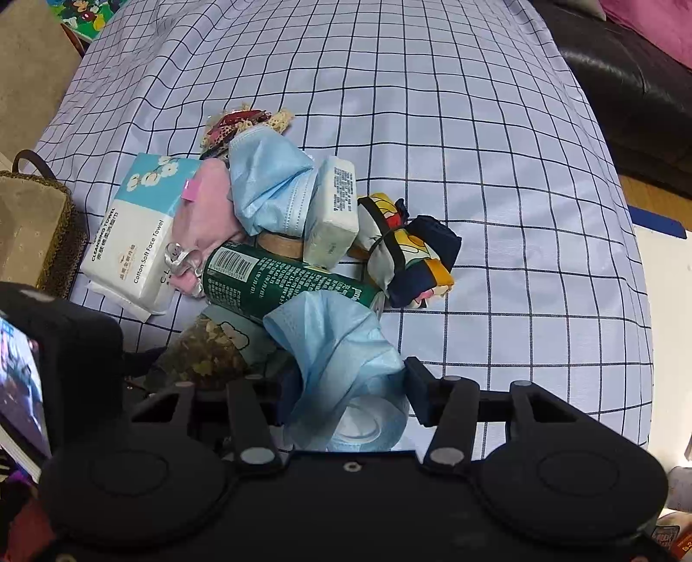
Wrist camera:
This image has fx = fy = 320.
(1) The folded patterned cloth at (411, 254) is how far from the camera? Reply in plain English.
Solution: That's 20.7 centimeters.
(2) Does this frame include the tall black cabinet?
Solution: no
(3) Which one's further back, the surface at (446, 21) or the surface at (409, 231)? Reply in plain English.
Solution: Looks like the surface at (446, 21).
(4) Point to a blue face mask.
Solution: (341, 363)
